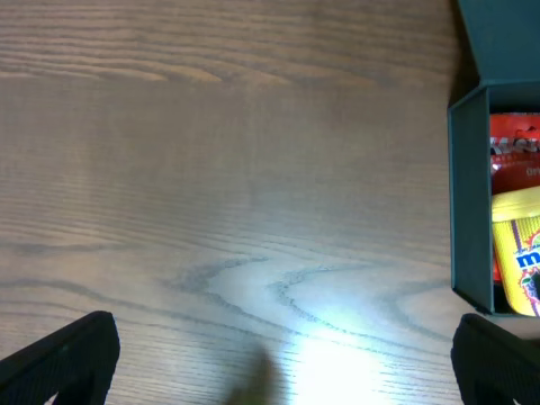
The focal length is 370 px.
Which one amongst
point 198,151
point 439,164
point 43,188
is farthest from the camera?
point 43,188

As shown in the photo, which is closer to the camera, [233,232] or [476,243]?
[476,243]

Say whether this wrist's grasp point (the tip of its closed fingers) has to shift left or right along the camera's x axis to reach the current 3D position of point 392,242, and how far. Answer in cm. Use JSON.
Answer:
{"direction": "right", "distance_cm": 12.1}

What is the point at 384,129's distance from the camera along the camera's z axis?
0.36m

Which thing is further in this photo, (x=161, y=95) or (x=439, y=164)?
(x=161, y=95)

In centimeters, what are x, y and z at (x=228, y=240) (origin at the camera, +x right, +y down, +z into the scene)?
(-4.3, 4.0, 39.0)

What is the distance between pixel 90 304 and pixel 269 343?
20.7 centimetres

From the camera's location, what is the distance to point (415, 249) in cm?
36.1

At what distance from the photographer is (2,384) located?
2.44 inches

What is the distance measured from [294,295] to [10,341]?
339mm

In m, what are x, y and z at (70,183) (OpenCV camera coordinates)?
(-0.224, -0.021, 0.416)

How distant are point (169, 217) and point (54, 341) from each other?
329 mm

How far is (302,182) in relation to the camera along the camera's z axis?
376mm

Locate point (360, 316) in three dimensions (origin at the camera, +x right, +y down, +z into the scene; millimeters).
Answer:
(93, 117, 370)

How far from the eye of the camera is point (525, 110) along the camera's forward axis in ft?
1.09

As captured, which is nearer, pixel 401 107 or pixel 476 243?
pixel 476 243

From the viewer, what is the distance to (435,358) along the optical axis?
1.181 feet

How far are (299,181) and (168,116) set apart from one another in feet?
0.52

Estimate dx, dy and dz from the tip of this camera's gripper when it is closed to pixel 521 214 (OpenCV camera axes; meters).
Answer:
(0.183, -0.025, 0.166)

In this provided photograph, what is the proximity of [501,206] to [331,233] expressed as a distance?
15.5 centimetres

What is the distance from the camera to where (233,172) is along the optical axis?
1.269 ft

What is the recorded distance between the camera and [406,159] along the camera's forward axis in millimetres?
360

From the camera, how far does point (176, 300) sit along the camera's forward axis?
0.40 m

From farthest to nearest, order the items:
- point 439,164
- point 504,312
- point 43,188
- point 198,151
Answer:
point 43,188 > point 198,151 > point 439,164 > point 504,312

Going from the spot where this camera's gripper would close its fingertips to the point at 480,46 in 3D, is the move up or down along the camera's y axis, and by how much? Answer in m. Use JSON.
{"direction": "up", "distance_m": 0.157}

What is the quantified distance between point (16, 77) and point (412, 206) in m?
0.46

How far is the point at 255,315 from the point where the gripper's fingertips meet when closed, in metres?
0.30
